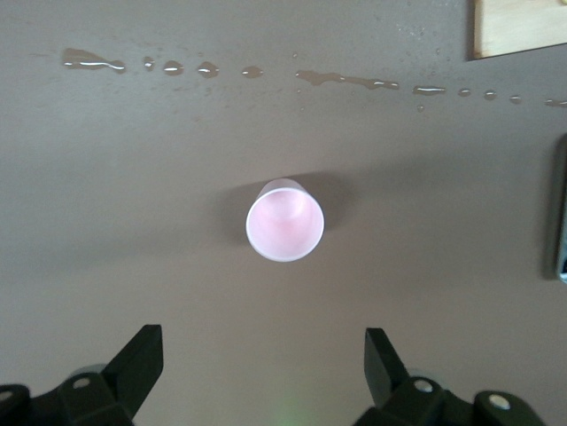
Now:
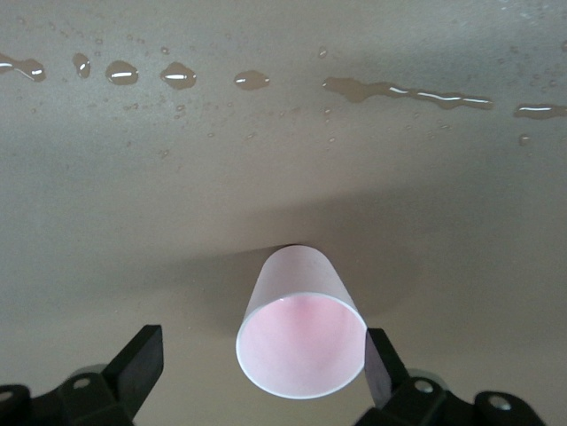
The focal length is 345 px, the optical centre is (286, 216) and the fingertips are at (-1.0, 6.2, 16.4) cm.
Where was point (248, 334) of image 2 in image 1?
[254, 215]
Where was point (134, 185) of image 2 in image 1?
[176, 140]
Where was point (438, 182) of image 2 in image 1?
[369, 136]
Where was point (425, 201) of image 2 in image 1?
[362, 149]
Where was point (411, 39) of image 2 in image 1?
[347, 47]
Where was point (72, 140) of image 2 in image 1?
[139, 110]
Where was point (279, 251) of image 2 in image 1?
[270, 182]
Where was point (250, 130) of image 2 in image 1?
[251, 103]
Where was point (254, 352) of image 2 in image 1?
[258, 227]
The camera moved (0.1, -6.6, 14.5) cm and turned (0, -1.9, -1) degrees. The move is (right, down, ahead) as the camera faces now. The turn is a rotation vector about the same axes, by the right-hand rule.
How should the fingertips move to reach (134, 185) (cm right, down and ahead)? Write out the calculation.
In image 1: (176, 140)
Lens distortion: small
Corrected for the turn = (176, 140) rotated by (0, 1.9, 1) degrees = (190, 139)
Disparity in x = 190 - 134 = 56 px
Pixels from centre = 190 - 286 = -96 px
Depth = (focal length * move right - pixels from centre * move ahead) / disparity = (345 * 0.1 - (-96) * 14.5) / 56 = (34.5 - (-1392)) / 56 = 1426.5 / 56 = 25.5 cm
Right of the camera ~ -11.3 cm
Down from the camera ~ -2.4 cm
Offset = (right, down, depth) - fingertips = (-11.3, -2.4, 25.5) - (-1.0, 6.2, 16.4) = (-10.3, -8.6, 9.1) cm
Is that point where the fingertips would close? no
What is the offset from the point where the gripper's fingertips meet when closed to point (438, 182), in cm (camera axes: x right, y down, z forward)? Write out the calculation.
In image 1: (369, 136)
Lens distortion: small
Corrected for the turn = (369, 136) rotated by (0, 1.9, 1) degrees = (383, 137)
Disparity in x = 383 - 438 = -55 px
Pixels from centre = 383 - 286 = 97 px
Depth = (focal length * move right - pixels from centre * move ahead) / disparity = (345 * 0.1 - 97 * 14.5) / (-55) = (34.5 - 1406.5) / (-55) = -1372 / (-55) = 24.9 cm
Right of the camera = (x - centre x) * depth / focal length = (438 - 286) * 24.9 / 345 = 11.0 cm
Down from the camera = (y - centre y) * depth / focal length = (182 - 216) * 24.9 / 345 = -2.5 cm
Offset = (right, down, depth) - fingertips = (11.0, -2.5, 24.9) - (-1.0, 6.2, 16.4) = (12.0, -8.7, 8.5) cm
Is that point where the fingertips would close? no
